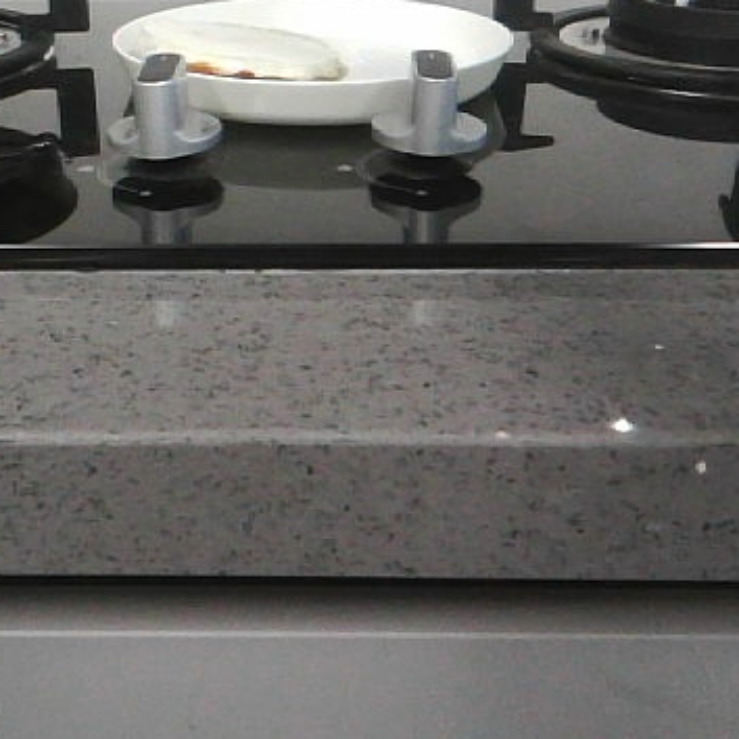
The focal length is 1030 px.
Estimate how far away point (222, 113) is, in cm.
41.1
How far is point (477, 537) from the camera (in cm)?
24.0
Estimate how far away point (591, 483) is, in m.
0.23
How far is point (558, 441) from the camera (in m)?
0.23
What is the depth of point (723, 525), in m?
0.24
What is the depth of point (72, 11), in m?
0.54
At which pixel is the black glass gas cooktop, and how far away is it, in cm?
(289, 182), 41.1 cm
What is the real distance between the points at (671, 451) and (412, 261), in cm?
10.1
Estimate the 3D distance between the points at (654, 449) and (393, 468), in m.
0.06
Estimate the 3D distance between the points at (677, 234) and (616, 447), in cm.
68.1
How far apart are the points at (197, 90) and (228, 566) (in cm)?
21.8
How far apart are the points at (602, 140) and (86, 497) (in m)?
0.68
